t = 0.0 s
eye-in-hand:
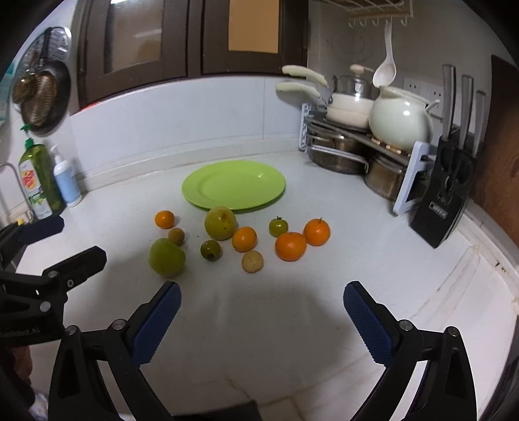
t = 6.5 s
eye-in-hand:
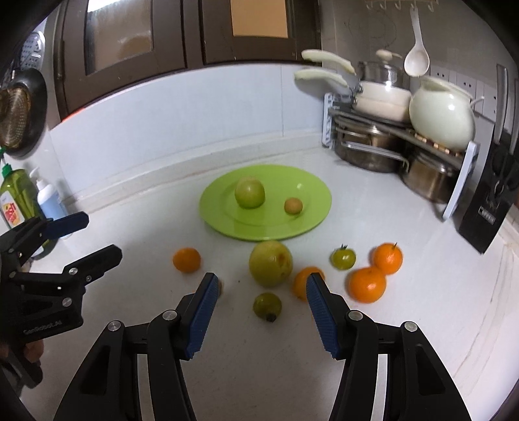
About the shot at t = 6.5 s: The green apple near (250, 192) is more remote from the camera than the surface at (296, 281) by 10.8 cm.
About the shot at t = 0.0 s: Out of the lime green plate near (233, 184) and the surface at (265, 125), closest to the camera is the lime green plate near (233, 184).
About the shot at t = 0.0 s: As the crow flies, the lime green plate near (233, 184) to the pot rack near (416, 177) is 39.9 cm.
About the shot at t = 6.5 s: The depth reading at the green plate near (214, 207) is 31.5 cm.
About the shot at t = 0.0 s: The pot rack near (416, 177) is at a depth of 31.6 cm.
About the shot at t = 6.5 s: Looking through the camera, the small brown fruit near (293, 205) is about 29.1 cm away.
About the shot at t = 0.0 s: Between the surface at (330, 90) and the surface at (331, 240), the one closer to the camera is the surface at (331, 240).
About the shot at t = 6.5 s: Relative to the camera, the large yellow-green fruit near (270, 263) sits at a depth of 19.3 cm.
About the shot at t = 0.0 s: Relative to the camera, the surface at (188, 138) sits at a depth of 50.3 cm.
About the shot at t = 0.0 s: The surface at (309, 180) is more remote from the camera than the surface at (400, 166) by 11.8 cm.
